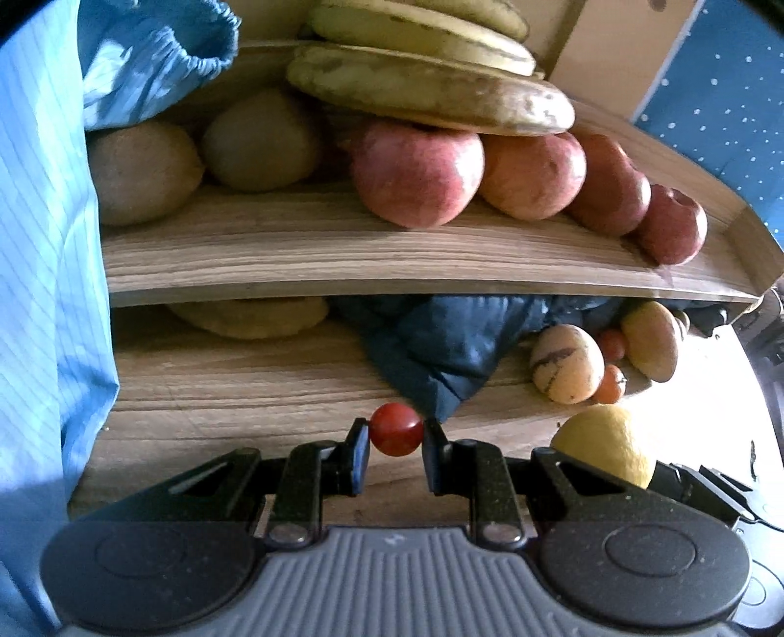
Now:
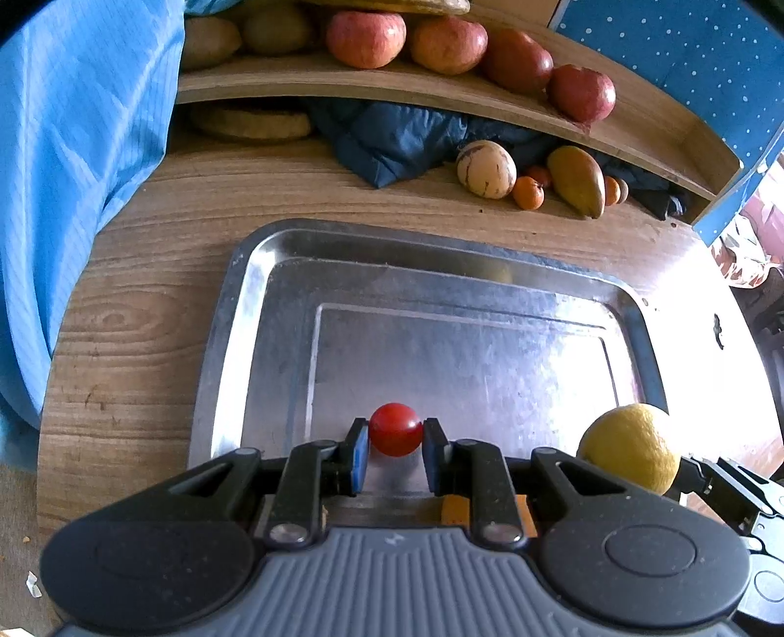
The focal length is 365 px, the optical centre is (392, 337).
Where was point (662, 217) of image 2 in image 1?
[709, 334]
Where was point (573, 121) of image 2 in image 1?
[657, 269]
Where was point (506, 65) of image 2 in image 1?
[600, 201]
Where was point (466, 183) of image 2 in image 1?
[546, 391]
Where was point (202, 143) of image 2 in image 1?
[170, 332]
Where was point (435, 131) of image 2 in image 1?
[512, 322]
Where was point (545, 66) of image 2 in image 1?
[644, 203]
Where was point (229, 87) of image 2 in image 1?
[195, 286]
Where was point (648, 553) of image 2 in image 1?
on the gripper
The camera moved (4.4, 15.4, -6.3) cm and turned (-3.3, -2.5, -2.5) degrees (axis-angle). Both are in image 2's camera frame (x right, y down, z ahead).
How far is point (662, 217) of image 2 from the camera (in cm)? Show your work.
Same point in image 1: (709, 334)
Lens distortion: too large to triangulate
Depth by eye ~ 36.1 cm
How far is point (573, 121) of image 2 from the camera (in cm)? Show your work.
Same point in image 1: (657, 269)
Lens distortion: too large to triangulate
Depth by eye ~ 28.0 cm
